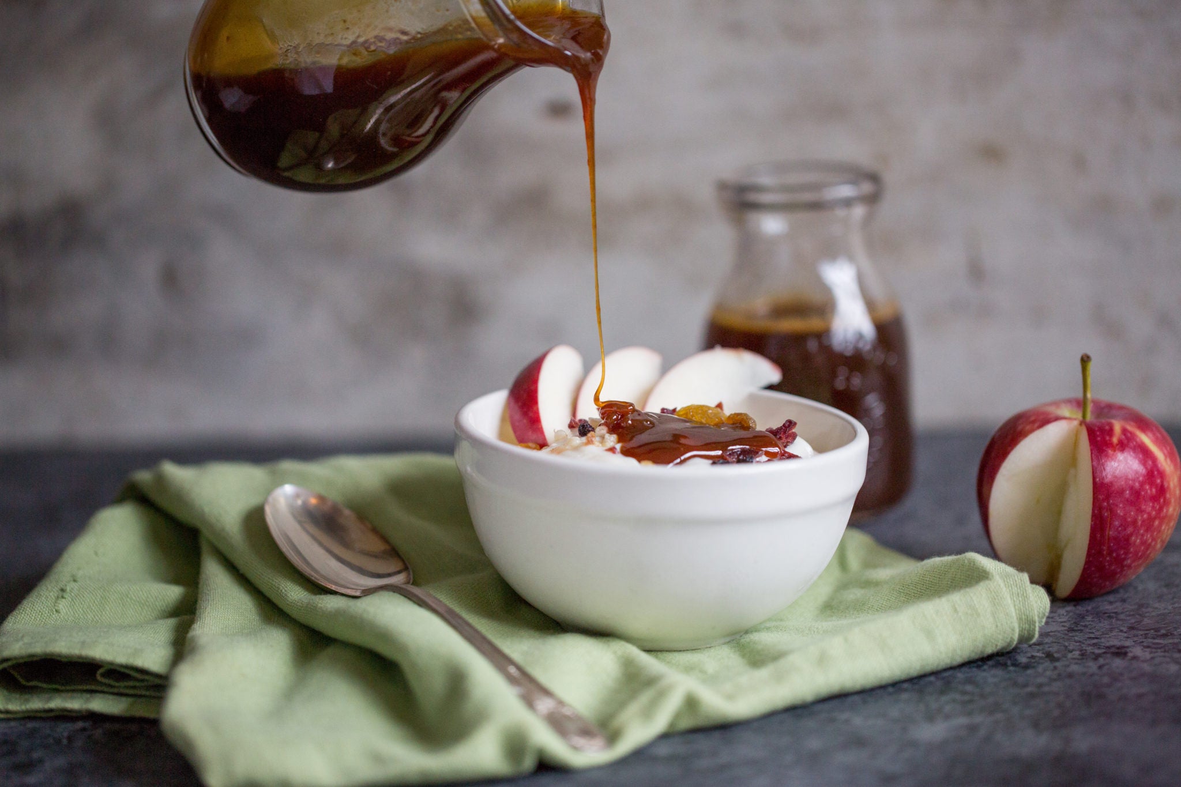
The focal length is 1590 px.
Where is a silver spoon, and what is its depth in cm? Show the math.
Pixel: (384, 569)
Edges: (268, 496), (606, 746)
Apparent span = sqrt((606 - 268)^2 + (746 - 496)^2) = 420 px
Actual span ≈ 14.8 cm
Depth = focal length * actual span / apparent span = 1590 * 14.8 / 420 = 56.0 cm
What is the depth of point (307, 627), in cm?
51.8
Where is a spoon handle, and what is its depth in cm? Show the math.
Pixel: (515, 676)
Edges: (387, 587), (602, 749)
Apparent span = sqrt((602 - 387)^2 + (749 - 587)^2) = 269 px
Actual span ≈ 7.8 cm
Depth = focal length * actual span / apparent span = 1590 * 7.8 / 269 = 46.1 cm
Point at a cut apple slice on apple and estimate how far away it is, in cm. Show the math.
Pixel: (1045, 506)
Edges: (1038, 582), (1052, 421)
Apparent span = sqrt((1052 - 1038)^2 + (582 - 421)^2) = 162 px
Actual span ≈ 5.7 cm
Depth = focal length * actual span / apparent span = 1590 * 5.7 / 162 = 55.9 cm
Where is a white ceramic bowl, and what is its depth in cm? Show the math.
Pixel: (661, 525)
Edges: (477, 532), (846, 522)
Apparent span = sqrt((846 - 477)^2 + (532 - 522)^2) = 369 px
Actual span ≈ 11.3 cm
Depth = focal length * actual span / apparent span = 1590 * 11.3 / 369 = 48.7 cm
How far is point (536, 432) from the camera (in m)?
0.554
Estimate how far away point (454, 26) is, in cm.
50.5
